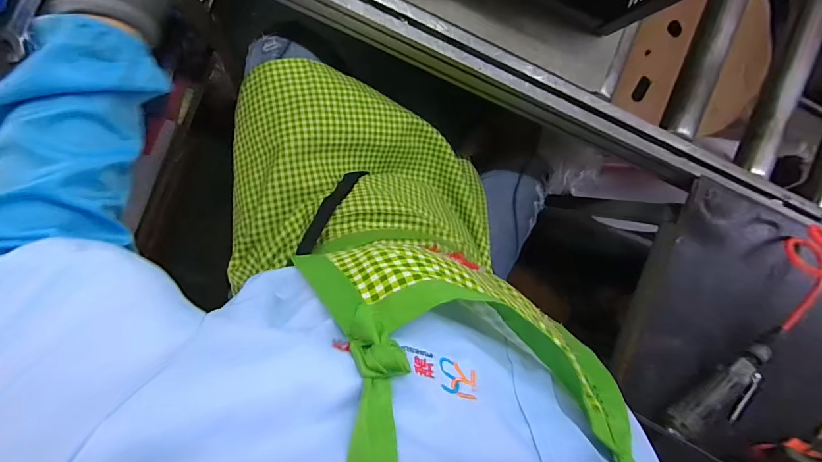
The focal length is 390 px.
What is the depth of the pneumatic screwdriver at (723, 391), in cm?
56.0
